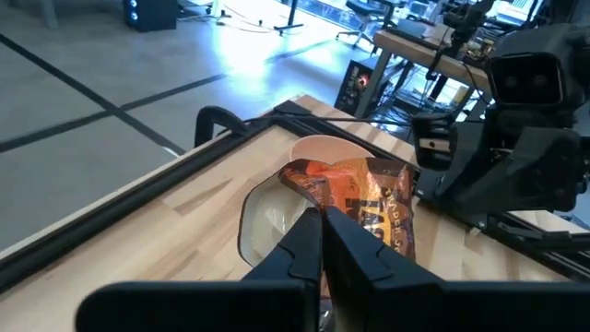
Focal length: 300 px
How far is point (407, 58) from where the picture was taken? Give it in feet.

Approx. 5.4 feet

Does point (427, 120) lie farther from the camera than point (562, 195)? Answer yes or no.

Yes

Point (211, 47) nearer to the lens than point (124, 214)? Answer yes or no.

No

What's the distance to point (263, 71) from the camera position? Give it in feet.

Approx. 10.3 feet

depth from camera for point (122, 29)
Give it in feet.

Approx. 10.1 feet

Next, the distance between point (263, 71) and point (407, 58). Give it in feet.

Approx. 6.0 feet

